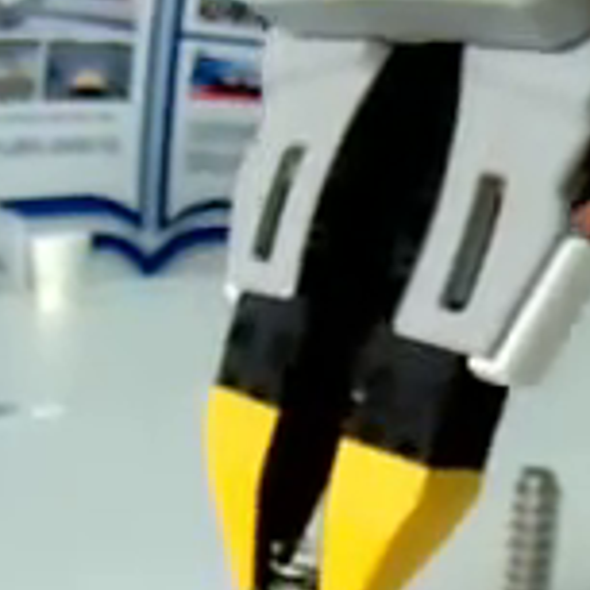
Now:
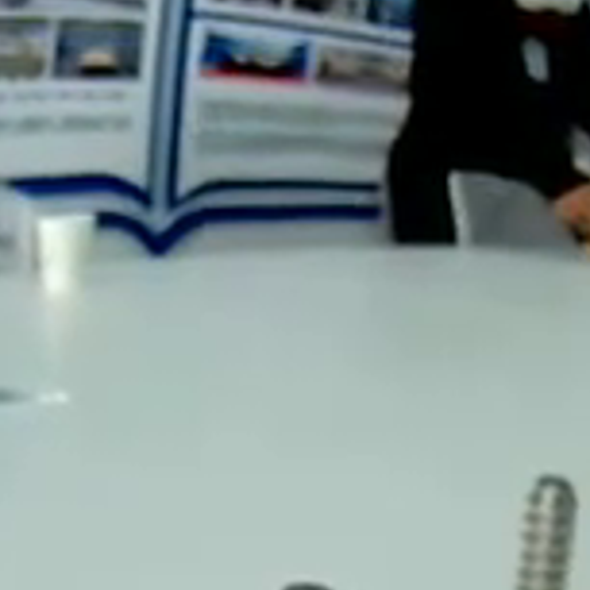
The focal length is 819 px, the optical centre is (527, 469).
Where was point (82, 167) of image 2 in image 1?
[74, 188]
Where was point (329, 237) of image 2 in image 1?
hidden
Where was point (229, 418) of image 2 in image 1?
hidden
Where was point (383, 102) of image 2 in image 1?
hidden
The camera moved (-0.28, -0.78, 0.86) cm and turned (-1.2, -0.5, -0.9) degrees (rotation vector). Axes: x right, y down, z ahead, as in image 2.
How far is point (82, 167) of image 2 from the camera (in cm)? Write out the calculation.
Same point in image 1: (74, 188)
Lens distortion: too large to triangulate
Depth ≈ 186.3 cm
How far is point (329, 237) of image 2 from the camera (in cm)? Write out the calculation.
Same point in image 1: hidden, so can't triangulate
Depth ≈ 254.3 cm
